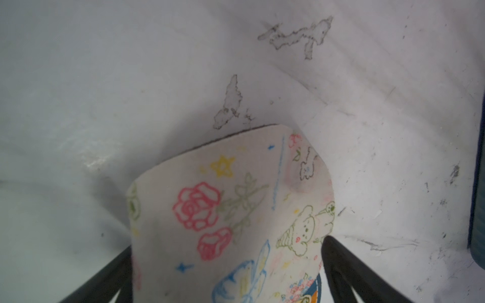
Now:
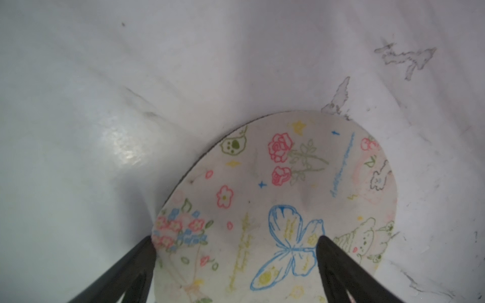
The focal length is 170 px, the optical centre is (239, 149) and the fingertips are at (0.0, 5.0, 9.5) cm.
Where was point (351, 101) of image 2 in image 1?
[248, 99]
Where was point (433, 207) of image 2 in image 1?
[374, 174]
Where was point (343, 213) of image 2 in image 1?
[281, 217]
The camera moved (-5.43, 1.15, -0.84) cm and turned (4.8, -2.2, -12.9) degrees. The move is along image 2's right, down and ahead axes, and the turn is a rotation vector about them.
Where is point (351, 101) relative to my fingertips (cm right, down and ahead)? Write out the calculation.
Same point in image 1: (248, 99)
Lens distortion: small
Corrected for the turn = (248, 99) rotated by (-4.8, 2.2, 12.9) degrees = (263, 118)
Disparity in x = 263 − 351 = -88 px
Pixels from centre = 263 − 239 = 24 px
Depth = (focal length × move right − pixels from centre × move ahead) / disparity = (170 × (-5.43) − 24 × (-0.84)) / (-88) = (-923.1 − (-20.16)) / (-88) = -902.94 / (-88) = 10.3 cm
Right of the camera ≈ 6.8 cm
Down from the camera ≈ -2.7 cm
Offset = (right, down, depth) − fingertips = (6.8, -2.7, 10.3) − (0.0, 5.0, 9.5) = (6.8, -7.7, 0.8) cm
If I closed now, would that point be between the fingertips? no
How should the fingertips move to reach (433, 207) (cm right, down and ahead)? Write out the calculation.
Same point in image 1: (374, 174)
Lens distortion: small
Corrected for the turn = (374, 174) rotated by (-4.8, 2.2, 12.9) degrees = (377, 222)
Disparity in x = 377 − 433 = -56 px
Pixels from centre = 377 − 239 = 138 px
Depth = (focal length × move right − pixels from centre × move ahead) / disparity = (170 × (-5.43) − 138 × (-0.84)) / (-56) = (-923.1 − (-115.92)) / (-56) = -807.18 / (-56) = 14.4 cm
Right of the camera ≈ 16.5 cm
Down from the camera ≈ 4.6 cm
Offset = (right, down, depth) − fingertips = (16.5, 4.6, 14.4) − (0.0, 5.0, 9.5) = (16.5, -0.4, 4.9) cm
If I closed now, would that point be between the fingertips? no
